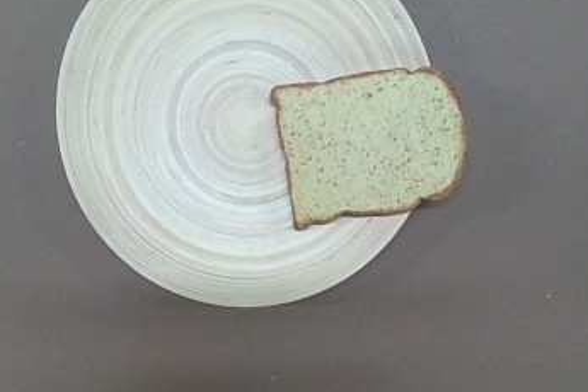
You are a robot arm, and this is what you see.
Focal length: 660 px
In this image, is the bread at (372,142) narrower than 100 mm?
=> no
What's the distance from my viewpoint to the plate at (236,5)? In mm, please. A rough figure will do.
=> 517 mm
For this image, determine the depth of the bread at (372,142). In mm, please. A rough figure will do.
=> 509 mm
